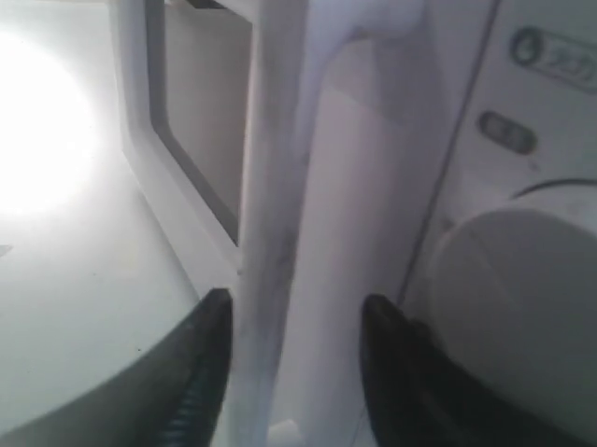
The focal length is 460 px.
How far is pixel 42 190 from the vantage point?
0.390m

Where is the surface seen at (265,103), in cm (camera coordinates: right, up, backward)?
(-0.8, 2.8, -10.5)

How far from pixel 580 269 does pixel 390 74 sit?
0.061 m

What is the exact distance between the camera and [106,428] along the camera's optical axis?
0.061 meters

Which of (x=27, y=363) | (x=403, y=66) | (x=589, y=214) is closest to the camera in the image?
(x=589, y=214)

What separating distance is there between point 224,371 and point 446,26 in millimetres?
93

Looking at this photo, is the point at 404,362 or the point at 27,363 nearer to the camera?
the point at 404,362

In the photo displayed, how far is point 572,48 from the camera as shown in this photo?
77 millimetres

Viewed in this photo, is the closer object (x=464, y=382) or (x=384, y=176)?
(x=464, y=382)

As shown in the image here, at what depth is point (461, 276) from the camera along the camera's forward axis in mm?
91

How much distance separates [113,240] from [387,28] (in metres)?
0.299

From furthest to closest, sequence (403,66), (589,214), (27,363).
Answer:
1. (27,363)
2. (403,66)
3. (589,214)

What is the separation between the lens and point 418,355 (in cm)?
8.8

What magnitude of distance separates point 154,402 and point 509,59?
8.5 centimetres

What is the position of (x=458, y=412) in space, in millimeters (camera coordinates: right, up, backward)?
(24, -28, -70)

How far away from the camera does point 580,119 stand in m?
0.078

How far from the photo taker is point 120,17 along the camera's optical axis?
1.033 ft

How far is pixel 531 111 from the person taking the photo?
0.277 feet

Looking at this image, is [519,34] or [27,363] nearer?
[519,34]

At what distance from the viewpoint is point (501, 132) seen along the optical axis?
9.0 cm

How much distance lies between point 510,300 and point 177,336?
2.44 inches

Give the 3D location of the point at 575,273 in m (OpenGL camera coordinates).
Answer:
(0.043, -0.008, -0.072)

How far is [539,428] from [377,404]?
1.61 inches
